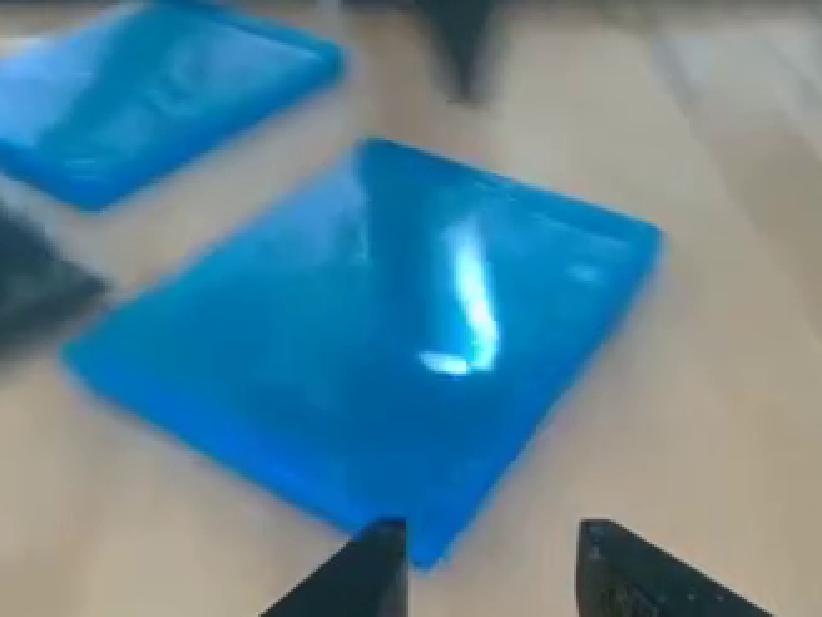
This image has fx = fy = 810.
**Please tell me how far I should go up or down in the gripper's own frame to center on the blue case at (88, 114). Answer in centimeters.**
6.2 cm up

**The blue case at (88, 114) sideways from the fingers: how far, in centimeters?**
16.6 cm left

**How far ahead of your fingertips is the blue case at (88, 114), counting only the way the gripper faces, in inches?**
11.9 in

